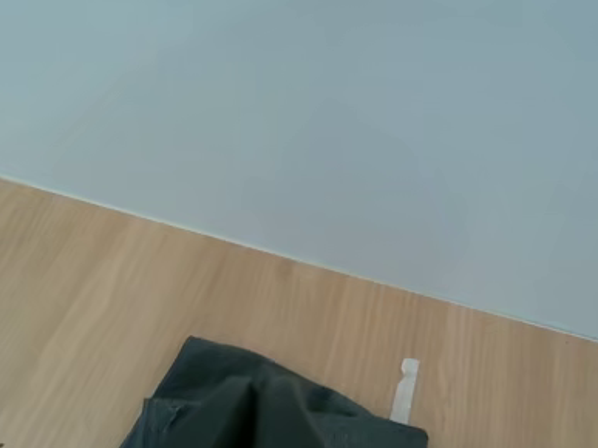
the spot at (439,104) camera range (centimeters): 32.9
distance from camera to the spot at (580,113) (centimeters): 30.5
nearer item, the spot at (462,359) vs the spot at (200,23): spot at (200,23)
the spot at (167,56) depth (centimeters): 36.4
